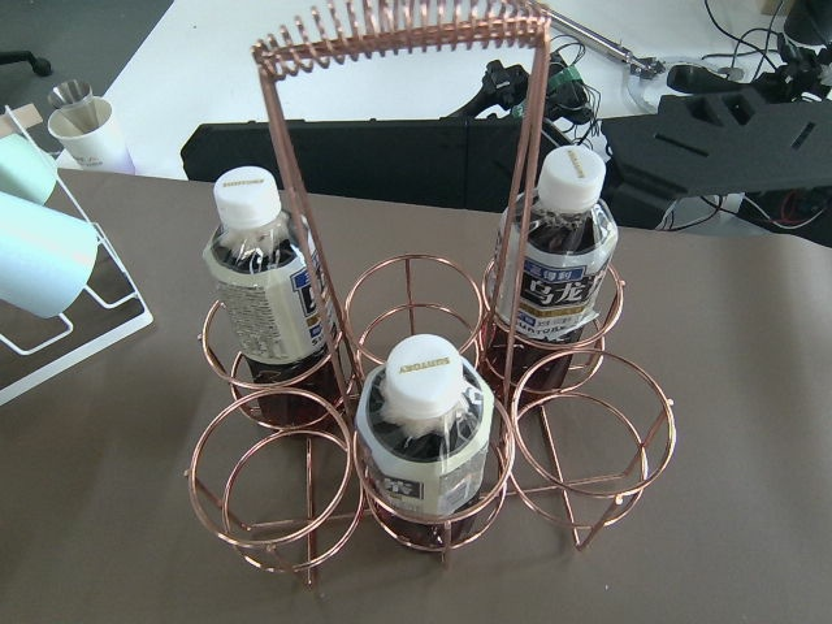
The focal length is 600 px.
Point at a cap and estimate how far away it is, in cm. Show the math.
Location: (247, 195)
Edge pixels: (217, 203), (276, 191)
Apparent size = √((276 - 217)² + (203 - 191)²) = 60 px
Real size ≈ 2.9 cm
Depth = focal length × real size / apparent size = 600 × 2.9 / 60 = 29.0 cm
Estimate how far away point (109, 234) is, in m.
0.573
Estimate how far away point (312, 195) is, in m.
0.592
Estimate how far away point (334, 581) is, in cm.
39.1
